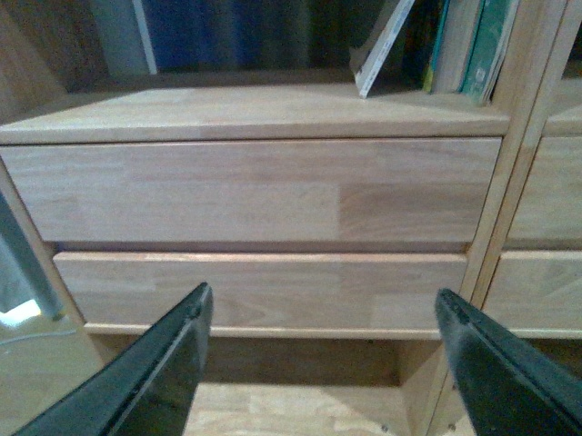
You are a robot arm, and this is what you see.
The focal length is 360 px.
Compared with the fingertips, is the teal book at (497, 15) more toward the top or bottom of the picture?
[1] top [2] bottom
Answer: [1] top
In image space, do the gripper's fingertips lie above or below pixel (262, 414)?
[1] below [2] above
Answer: [2] above
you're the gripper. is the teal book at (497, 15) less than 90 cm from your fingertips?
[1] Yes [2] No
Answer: [1] Yes
